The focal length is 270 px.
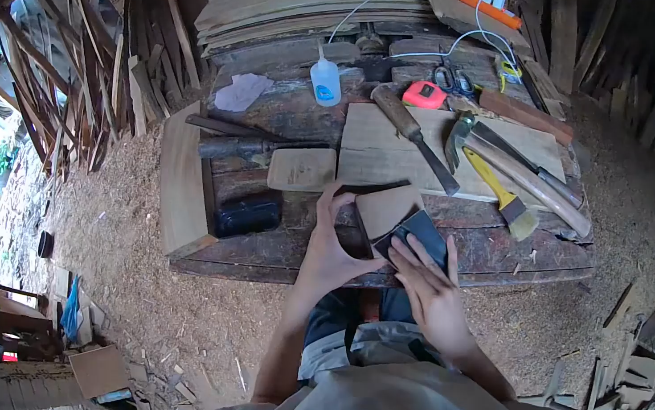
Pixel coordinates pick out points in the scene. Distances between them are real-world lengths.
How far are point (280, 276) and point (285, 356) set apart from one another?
12.1cm

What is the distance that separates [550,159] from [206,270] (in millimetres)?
662

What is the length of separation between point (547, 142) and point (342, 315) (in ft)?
1.98

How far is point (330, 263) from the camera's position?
34.2cm

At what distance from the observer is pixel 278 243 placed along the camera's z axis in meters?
0.41

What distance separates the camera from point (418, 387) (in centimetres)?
25.3

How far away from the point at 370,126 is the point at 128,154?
206.6 cm

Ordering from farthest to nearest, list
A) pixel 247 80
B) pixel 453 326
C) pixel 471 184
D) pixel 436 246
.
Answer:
1. pixel 247 80
2. pixel 471 184
3. pixel 436 246
4. pixel 453 326

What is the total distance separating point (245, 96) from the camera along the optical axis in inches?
20.22

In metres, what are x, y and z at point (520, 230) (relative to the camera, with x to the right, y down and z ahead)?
(0.297, 0.033, 0.343)

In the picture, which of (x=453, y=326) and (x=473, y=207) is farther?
(x=473, y=207)

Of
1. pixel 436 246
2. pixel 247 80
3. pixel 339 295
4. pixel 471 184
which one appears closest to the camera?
pixel 436 246

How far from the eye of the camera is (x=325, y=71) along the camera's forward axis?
0.42m

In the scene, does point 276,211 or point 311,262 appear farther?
point 276,211

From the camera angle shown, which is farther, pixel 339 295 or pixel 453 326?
pixel 339 295

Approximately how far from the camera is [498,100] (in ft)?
1.39

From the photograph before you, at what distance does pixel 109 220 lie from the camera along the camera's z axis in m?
1.49

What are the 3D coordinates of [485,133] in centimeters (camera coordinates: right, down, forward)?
(26.0, -12.5, 38.8)

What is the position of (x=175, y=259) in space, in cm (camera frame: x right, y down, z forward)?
(-26.4, 8.9, 41.1)

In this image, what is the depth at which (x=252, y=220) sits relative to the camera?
0.42 meters

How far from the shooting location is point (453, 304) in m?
0.28

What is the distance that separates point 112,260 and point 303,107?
5.555 feet

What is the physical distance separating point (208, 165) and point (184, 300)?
1143 mm
